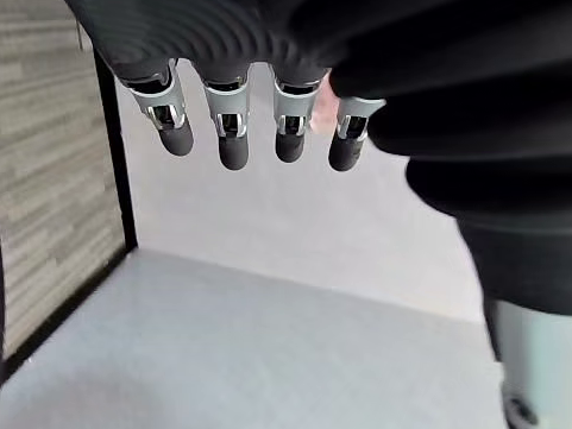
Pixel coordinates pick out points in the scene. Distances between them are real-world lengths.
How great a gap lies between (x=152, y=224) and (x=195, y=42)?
56.45 inches

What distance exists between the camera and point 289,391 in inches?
39.33

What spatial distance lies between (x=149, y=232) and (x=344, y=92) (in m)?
1.502

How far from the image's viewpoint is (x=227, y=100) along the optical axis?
154 mm

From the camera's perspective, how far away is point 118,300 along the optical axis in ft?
3.906

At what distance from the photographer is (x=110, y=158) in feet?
4.117

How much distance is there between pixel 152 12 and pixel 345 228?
3.837ft

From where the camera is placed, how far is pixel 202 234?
4.596 feet

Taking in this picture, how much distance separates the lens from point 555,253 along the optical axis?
9.4cm

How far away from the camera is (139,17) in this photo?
87 mm

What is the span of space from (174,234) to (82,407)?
0.659m

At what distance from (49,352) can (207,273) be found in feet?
1.660

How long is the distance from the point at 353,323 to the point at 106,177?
0.980 metres

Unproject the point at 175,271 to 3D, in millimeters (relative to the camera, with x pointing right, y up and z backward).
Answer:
(-398, -205, -1333)

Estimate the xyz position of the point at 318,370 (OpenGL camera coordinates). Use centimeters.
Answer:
(9.5, -45.3, -106.5)

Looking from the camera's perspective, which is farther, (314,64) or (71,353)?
(71,353)

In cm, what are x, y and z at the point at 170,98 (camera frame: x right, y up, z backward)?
(-5.0, 5.0, -15.7)

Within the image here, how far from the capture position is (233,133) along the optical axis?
193 mm

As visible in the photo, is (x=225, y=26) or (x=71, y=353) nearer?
(x=225, y=26)

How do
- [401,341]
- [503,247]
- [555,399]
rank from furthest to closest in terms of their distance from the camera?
[401,341] → [555,399] → [503,247]

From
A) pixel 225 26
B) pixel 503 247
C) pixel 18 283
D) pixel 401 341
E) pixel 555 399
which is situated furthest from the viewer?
pixel 401 341

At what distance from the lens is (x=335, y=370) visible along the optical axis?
1071 mm

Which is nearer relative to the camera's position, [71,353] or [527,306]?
[527,306]
